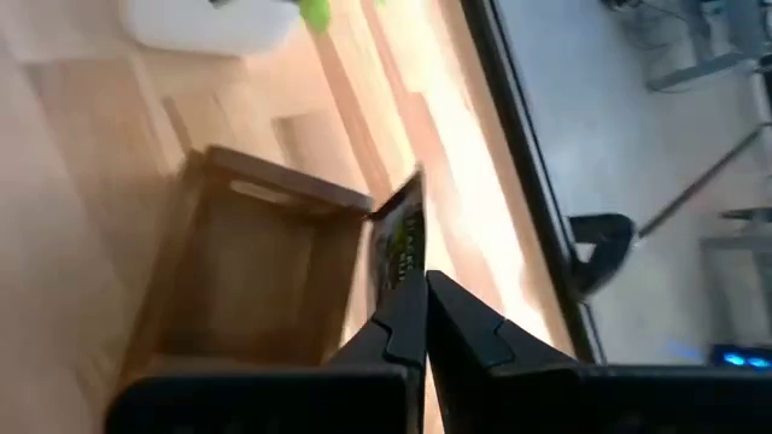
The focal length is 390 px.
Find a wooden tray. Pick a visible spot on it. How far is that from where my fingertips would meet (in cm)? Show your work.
Where the fingertips would meet: pixel (430, 284), depth ≈ 10.9 cm
Wooden tray: pixel (247, 295), depth ≈ 19.2 cm
Ahead = object depth - fingertip depth = 19.2 - 10.9 = 8.3 cm
Right of the fingertips ≈ -8.2 cm
Down from the fingertips ≈ 2.0 cm
Straight-line distance = sqrt(ahead^2 + right^2 + down^2) = sqrt(8.3^2 + (-8.2)^2 + 2.0^2) = 11.8 cm
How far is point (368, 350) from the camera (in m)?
0.06
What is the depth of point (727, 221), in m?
2.82
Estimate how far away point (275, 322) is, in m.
0.20
